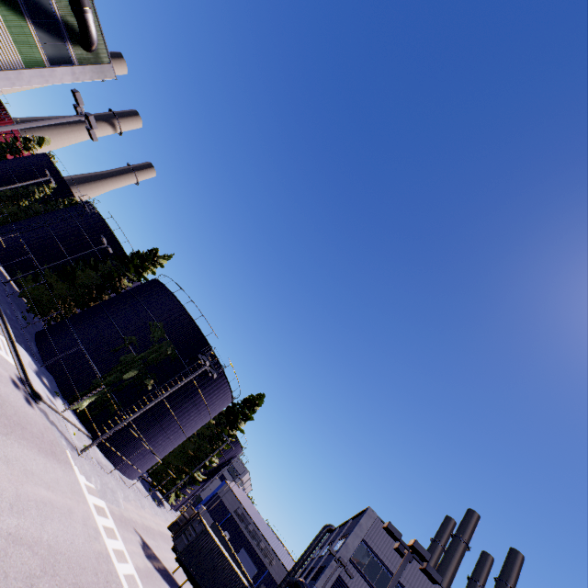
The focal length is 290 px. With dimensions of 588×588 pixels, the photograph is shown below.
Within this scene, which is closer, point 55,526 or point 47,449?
point 55,526

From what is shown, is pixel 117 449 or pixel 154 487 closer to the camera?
pixel 117 449

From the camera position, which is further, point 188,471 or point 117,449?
point 188,471

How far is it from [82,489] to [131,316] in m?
15.7

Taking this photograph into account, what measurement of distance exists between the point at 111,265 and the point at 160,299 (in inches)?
457

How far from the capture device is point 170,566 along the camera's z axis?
24.2m

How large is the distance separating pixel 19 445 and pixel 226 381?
772 inches

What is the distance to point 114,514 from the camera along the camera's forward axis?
63.8ft

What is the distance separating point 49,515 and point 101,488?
8912mm

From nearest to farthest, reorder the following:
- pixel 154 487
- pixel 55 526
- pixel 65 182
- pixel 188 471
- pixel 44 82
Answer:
pixel 55 526, pixel 44 82, pixel 188 471, pixel 154 487, pixel 65 182

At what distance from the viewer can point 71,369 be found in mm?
25312

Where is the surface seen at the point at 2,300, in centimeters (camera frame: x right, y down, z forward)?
(-2539, 60, 2559)

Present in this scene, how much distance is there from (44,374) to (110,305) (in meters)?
9.30

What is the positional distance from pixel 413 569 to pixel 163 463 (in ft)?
96.0

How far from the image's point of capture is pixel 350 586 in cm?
2373

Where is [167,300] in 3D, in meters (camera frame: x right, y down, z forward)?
(-13.32, 0.73, 31.00)

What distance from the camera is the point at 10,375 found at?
17.5m

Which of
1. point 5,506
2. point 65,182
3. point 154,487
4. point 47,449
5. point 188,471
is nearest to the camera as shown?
point 5,506

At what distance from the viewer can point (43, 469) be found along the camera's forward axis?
46.9ft

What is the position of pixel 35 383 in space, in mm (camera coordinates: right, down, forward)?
(-17291, 5989, 19656)

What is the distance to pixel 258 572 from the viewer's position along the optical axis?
59.4m

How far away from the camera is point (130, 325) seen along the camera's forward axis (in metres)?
28.6

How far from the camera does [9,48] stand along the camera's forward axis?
18.8 metres
